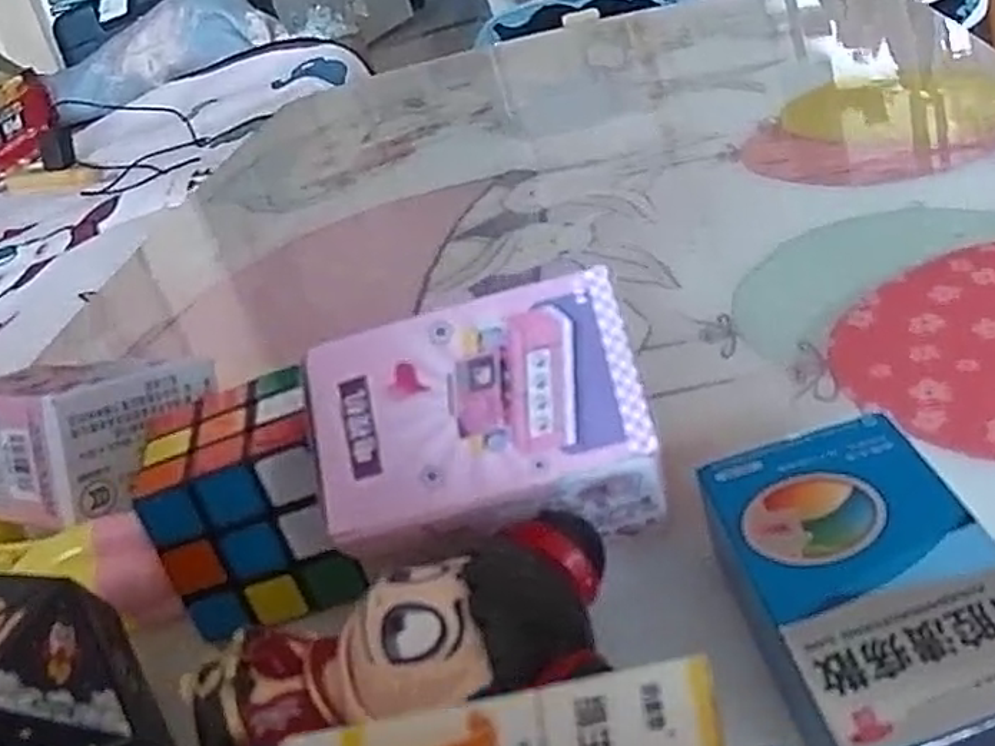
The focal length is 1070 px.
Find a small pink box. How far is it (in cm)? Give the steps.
Pixel: (473, 417)
Opposite edges: (321, 469), (643, 393)
Size in the image = sqrt((643 - 321)^2 + (469 - 393)^2) = 331 px
Actual size ≈ 6.4 cm
Distance = focal length * actual size / size in the image = 1070 * 6.4 / 331 = 20.7 cm
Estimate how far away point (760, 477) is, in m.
0.224
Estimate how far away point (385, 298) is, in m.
0.438
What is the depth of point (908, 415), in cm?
26.8
